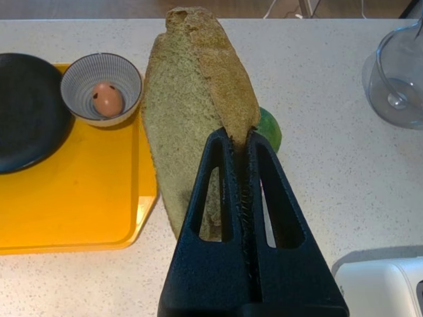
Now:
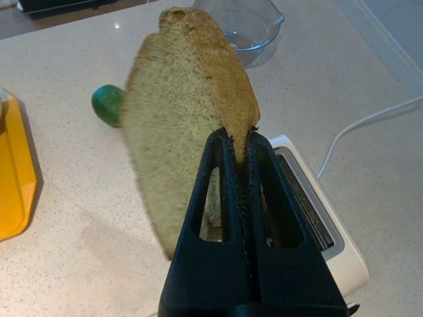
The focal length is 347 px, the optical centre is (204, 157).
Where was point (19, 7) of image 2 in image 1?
out of view
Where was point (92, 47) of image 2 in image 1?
[243, 53]
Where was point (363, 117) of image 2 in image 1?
out of view
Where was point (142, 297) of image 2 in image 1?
out of view
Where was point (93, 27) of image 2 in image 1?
[250, 31]
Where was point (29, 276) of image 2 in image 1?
[122, 301]
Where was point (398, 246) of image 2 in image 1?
out of view
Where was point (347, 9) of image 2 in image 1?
out of view
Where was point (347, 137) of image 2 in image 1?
out of view
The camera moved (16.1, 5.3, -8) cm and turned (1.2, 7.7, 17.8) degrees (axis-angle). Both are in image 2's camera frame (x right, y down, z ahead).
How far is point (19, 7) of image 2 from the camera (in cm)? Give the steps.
In image 1: out of view, so can't triangulate
Depth by eye ≈ 184.9 cm
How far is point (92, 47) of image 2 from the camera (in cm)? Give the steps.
In image 1: (243, 53)
Lens distortion: small
Corrected for the turn = (243, 53) rotated by (-1.2, -7.7, -17.8) degrees = (165, 61)
Parallax in x = 165 − 92 = 73 px
Pixels from centre = 165 − 204 = -39 px
Depth = (focal length × move right − pixels from centre × move ahead) / parallax = (347 × 16.1 − (-39) × (-8)) / 73 = (5586.7 − 312) / 73 = 5274.7 / 73 = 72.3 cm
